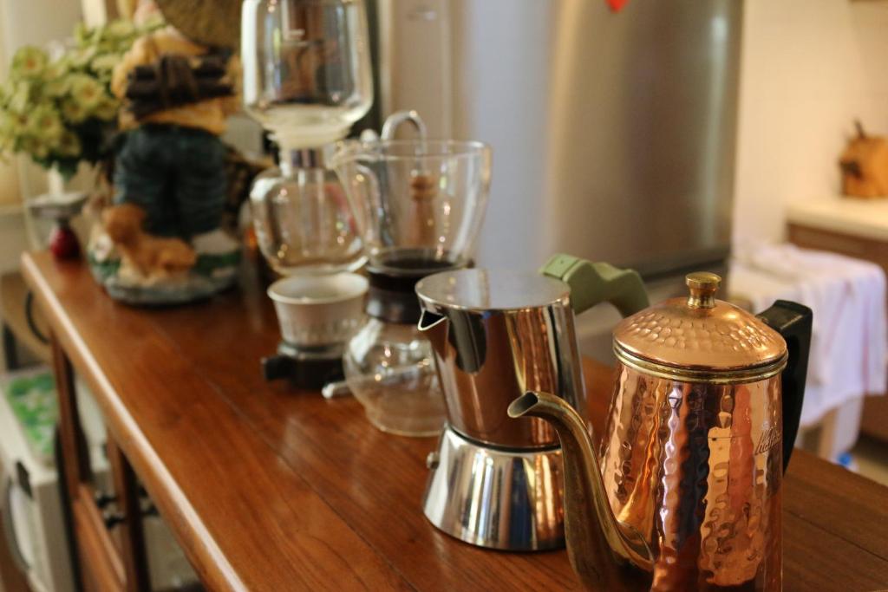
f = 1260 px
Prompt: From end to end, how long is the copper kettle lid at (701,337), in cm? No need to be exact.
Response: 10 cm

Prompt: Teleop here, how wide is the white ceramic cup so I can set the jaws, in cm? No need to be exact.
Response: 8 cm

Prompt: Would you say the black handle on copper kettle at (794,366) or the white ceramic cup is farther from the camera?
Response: the white ceramic cup

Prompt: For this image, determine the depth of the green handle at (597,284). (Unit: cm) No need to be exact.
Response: 91 cm

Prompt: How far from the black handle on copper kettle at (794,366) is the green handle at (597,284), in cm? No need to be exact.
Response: 18 cm

